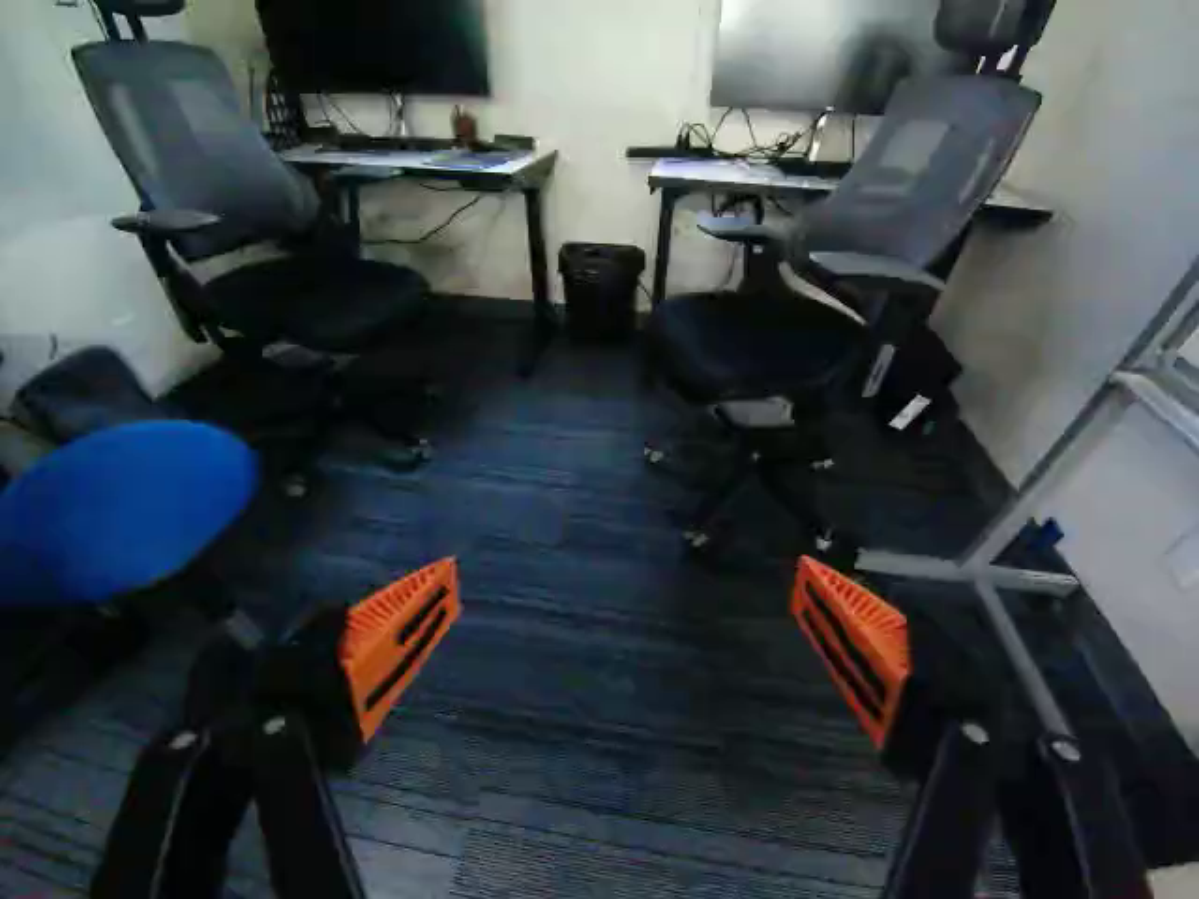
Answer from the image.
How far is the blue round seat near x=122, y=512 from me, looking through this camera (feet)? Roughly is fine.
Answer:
2ft
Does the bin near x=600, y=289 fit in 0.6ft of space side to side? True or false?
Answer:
false
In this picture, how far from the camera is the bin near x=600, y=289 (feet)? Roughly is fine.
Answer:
6ft
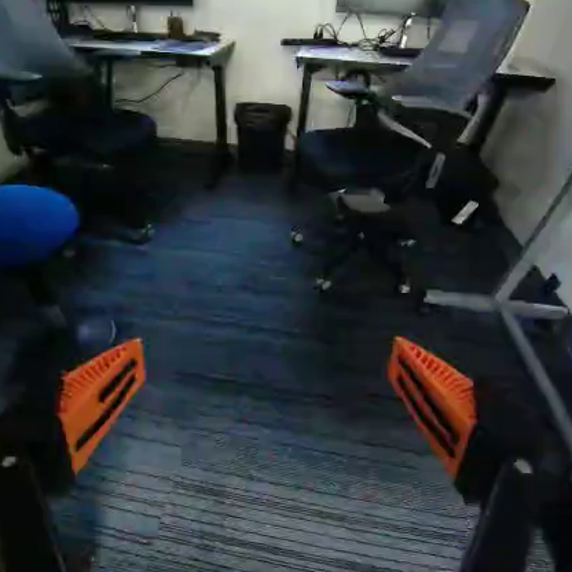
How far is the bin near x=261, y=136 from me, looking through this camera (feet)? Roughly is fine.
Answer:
7ft
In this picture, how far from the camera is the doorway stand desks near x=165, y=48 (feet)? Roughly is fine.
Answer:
6ft
